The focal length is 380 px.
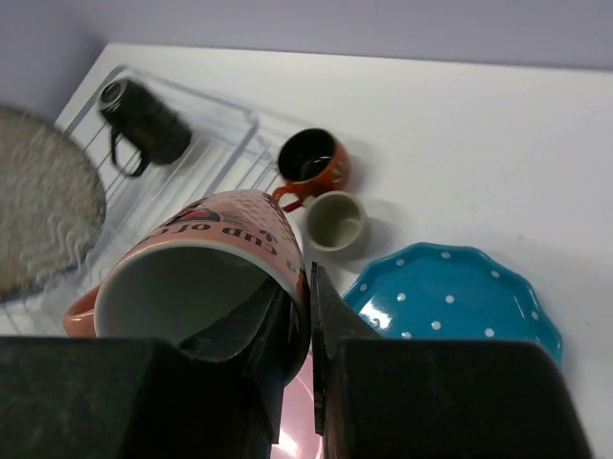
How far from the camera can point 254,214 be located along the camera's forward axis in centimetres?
13.9

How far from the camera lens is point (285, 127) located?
20.84 inches

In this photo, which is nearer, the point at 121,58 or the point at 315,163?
the point at 315,163

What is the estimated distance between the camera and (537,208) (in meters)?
0.364

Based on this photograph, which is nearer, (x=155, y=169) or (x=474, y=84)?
(x=474, y=84)

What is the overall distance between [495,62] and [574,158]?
0.494 ft

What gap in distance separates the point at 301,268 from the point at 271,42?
1.796 feet

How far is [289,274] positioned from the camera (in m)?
0.116

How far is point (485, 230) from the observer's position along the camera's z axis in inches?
14.77

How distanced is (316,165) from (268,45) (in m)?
0.264

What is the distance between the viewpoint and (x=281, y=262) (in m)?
0.117

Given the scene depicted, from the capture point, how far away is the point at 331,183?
416mm

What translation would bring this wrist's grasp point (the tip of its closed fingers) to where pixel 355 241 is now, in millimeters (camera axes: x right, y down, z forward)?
(46, -5, 221)

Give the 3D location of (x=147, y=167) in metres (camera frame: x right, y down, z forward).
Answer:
(-0.270, -0.098, 0.608)

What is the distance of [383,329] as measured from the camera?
366 mm

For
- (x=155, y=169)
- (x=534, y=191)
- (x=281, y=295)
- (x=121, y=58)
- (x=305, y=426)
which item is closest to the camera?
(x=305, y=426)

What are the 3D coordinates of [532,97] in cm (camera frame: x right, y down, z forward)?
(24.0, -14.5, 41.1)

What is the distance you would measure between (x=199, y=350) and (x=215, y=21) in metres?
0.645

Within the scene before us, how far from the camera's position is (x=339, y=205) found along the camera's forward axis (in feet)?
1.319

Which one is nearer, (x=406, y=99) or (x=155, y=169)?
(x=406, y=99)

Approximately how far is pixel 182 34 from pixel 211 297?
2.145 feet

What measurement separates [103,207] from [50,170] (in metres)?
0.082

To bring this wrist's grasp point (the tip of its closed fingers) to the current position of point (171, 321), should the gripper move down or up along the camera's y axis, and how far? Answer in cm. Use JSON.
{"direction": "down", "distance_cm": 1.9}

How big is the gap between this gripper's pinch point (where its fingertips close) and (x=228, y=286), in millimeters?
43

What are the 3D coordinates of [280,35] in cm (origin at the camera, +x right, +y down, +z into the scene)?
(-5.1, -28.8, 56.0)

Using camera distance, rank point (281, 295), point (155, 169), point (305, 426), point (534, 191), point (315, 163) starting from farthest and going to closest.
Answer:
point (155, 169) > point (315, 163) > point (534, 191) > point (281, 295) > point (305, 426)

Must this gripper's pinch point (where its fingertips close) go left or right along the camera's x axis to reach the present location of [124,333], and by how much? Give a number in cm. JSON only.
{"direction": "left", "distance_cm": 5.9}
